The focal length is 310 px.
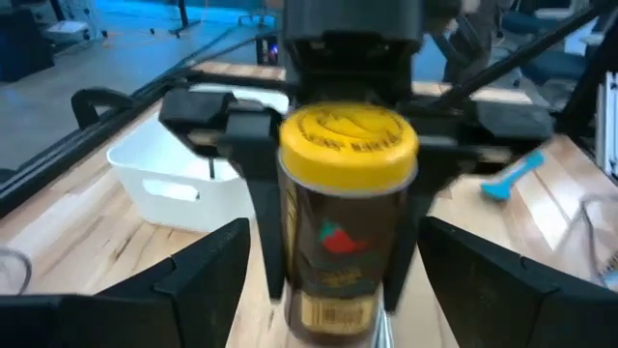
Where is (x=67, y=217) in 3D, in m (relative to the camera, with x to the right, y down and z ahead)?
(-0.266, 0.043, 0.337)

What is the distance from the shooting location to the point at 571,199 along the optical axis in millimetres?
394

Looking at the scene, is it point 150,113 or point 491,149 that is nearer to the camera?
point 491,149

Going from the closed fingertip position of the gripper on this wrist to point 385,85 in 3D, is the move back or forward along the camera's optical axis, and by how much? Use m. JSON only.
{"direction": "forward", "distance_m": 0.033}

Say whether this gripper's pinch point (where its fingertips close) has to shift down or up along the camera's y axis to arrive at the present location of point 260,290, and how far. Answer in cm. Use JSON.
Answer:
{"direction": "down", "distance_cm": 8.1}

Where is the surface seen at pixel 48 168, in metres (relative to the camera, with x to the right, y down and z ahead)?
(-0.323, -0.010, 0.381)

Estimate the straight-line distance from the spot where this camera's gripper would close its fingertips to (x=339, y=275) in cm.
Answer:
2.1

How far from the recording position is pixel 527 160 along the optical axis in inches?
17.76

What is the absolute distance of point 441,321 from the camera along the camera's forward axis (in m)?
0.26

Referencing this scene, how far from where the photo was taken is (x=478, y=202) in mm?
384

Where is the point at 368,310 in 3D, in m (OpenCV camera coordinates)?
(0.025, 0.058, 0.135)

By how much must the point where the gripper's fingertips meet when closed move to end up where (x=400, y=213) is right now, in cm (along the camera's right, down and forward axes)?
(2.3, -0.6, 0.7)

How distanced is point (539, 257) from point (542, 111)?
250 millimetres

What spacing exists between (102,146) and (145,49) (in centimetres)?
362.2

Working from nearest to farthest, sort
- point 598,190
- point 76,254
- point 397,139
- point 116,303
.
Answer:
point 116,303, point 397,139, point 76,254, point 598,190

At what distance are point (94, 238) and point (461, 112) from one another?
1.148 feet

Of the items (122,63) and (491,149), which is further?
(122,63)

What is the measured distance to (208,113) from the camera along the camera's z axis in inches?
5.84

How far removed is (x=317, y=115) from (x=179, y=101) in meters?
0.08

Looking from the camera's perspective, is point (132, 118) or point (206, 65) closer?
point (132, 118)

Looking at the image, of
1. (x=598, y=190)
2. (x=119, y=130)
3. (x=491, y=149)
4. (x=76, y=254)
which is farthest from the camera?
(x=119, y=130)

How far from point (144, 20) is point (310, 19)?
17.010 ft

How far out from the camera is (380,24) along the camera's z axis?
9.9 centimetres

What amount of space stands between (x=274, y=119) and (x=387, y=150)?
74 mm

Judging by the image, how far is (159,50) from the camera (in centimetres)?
341.8

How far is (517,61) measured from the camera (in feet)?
1.57

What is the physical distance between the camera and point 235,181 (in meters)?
0.28
